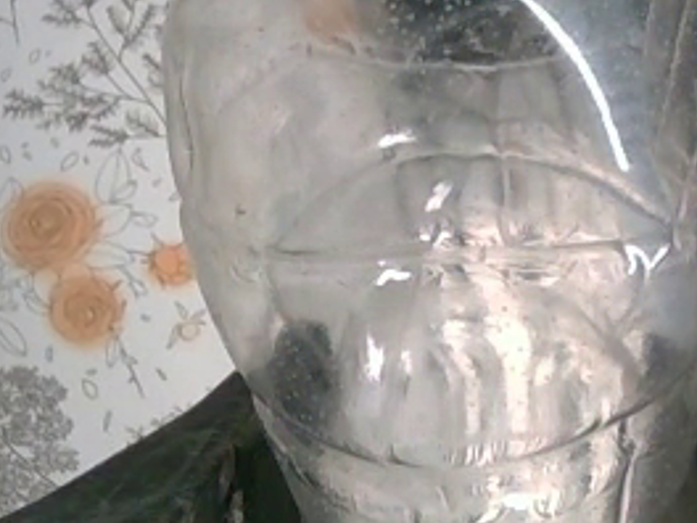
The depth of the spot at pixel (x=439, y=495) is 8.4 centimetres.
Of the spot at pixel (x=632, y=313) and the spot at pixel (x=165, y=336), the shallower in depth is the spot at pixel (x=632, y=313).
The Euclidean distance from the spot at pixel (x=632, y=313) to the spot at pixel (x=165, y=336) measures 36.3 centimetres.
